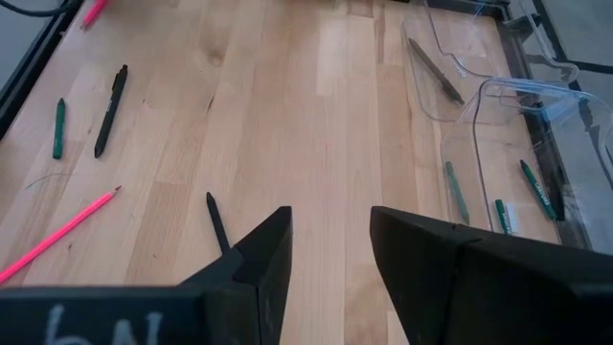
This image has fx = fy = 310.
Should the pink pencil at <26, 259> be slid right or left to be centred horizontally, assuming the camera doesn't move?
right
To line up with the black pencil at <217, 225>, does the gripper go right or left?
left
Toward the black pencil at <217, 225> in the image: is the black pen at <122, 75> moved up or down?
down
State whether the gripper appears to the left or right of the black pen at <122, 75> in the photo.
right
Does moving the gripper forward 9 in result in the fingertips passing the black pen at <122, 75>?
no
